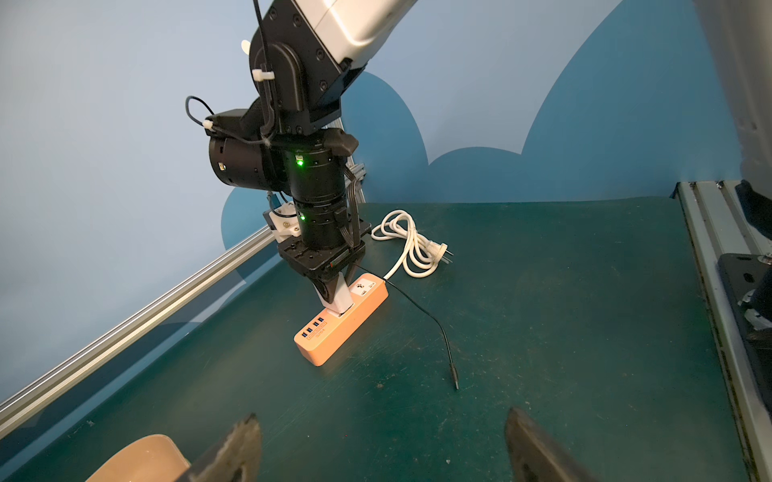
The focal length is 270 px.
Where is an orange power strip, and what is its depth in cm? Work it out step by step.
Location: (323, 335)
Opposite edges: (303, 355), (380, 278)
Size in pixels = √((380 - 303)² + (355 - 278)²) = 109 px
Physical size ≈ 14.7 cm
Depth = focal length × physical size / size in pixels = 270 × 14.7 / 109 = 36.4 cm
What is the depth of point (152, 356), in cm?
48.6
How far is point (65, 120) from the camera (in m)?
0.387
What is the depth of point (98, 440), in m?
0.355
